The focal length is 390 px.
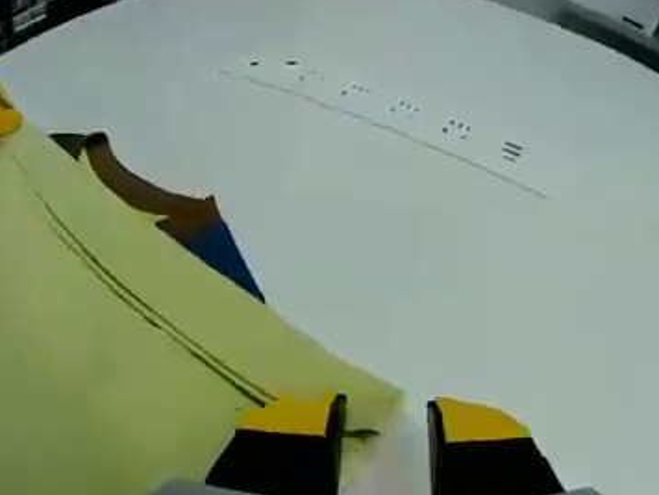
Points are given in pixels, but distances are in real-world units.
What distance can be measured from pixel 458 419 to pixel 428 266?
3.84 inches

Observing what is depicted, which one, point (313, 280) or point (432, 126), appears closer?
point (313, 280)

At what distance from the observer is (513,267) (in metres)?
0.179

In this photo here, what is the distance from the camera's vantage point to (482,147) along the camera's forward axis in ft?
0.814

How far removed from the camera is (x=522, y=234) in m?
0.194

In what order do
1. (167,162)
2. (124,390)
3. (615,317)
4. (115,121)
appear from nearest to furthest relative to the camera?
(124,390), (615,317), (167,162), (115,121)

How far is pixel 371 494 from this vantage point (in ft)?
0.369

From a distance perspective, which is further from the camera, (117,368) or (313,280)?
(313,280)

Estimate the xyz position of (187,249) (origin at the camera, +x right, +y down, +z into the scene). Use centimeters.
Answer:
(-6.6, 0.2, 17.3)

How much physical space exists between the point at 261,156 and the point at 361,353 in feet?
0.442

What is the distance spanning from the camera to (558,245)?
19.0 cm

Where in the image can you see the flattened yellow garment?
(39, 312)

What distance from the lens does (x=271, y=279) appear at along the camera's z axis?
170 mm

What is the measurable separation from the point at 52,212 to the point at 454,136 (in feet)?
0.866

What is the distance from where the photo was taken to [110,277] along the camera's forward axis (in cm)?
16.0

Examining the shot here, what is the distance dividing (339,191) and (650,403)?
195mm

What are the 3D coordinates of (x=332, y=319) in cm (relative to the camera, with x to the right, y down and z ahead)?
(0.1, 3.0, 15.8)

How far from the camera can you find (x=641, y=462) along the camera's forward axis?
0.107m
